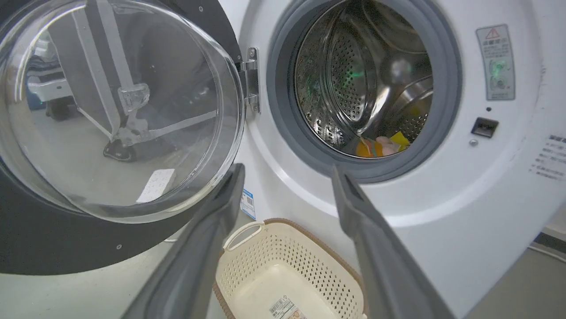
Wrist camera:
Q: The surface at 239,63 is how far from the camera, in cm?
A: 44.9
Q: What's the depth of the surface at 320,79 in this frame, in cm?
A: 75.0
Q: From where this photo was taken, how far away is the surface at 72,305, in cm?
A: 51.9
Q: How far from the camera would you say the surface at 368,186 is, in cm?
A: 40.2
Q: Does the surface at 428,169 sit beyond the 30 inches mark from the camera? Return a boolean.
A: false
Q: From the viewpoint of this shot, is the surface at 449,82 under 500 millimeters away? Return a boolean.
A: true
